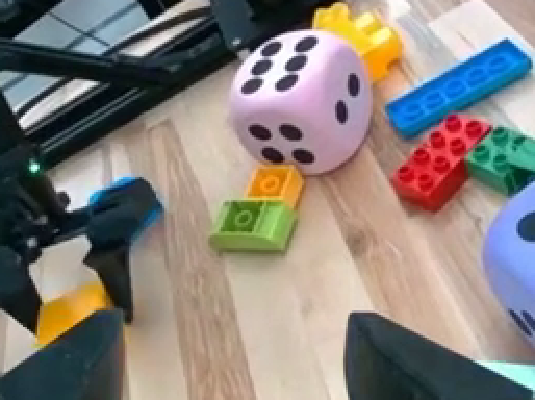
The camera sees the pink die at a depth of 18.2 inches.
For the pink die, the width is 4.1 inches.
